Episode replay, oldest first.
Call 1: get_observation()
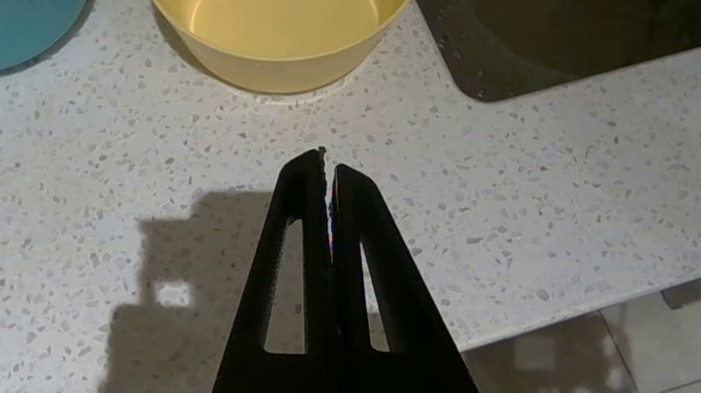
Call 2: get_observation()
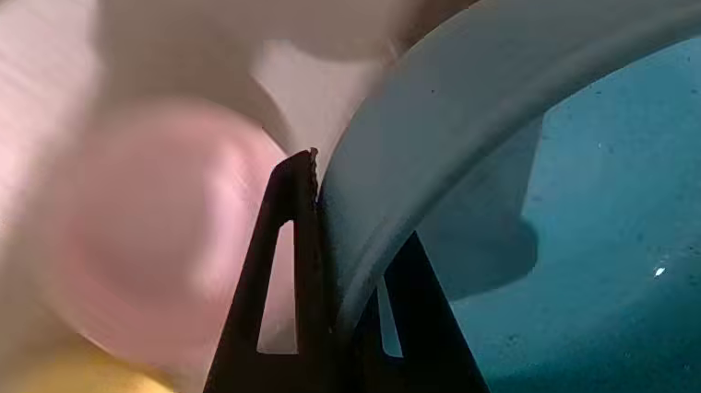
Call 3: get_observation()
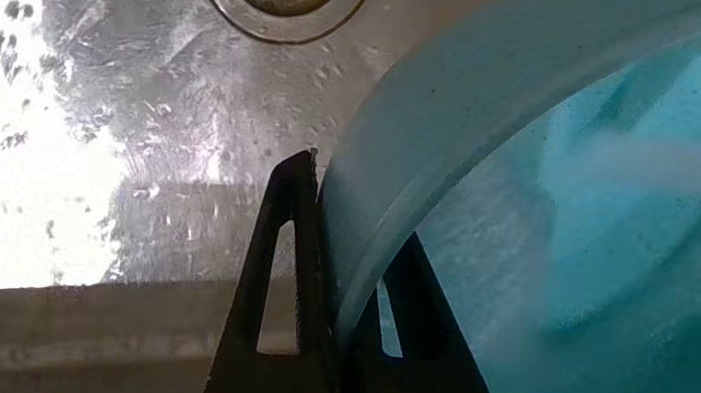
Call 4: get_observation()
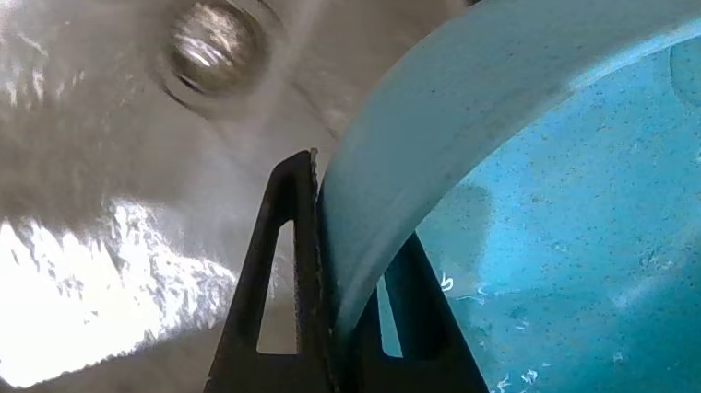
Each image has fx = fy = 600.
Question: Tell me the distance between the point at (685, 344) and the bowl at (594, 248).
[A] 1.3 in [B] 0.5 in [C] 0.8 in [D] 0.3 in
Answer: A

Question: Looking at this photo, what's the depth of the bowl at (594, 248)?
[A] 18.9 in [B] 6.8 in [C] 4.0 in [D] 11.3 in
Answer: B

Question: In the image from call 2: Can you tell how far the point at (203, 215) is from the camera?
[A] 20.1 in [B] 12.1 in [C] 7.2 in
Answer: B

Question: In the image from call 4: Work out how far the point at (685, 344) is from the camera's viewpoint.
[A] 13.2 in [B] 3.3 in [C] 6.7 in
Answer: C

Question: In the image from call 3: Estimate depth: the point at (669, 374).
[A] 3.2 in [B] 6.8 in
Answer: B

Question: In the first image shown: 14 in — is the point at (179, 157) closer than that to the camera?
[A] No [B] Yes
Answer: B

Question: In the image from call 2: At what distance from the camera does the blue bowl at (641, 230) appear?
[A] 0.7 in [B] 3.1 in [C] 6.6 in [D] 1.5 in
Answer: C

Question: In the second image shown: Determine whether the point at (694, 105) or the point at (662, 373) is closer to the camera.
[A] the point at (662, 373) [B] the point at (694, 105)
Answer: B

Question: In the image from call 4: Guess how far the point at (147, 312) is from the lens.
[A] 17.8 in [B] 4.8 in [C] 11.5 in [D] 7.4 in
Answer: A

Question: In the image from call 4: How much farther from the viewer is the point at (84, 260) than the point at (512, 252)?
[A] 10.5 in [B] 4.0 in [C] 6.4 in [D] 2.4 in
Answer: A

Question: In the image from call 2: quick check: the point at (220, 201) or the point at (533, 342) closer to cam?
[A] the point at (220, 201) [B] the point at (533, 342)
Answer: B

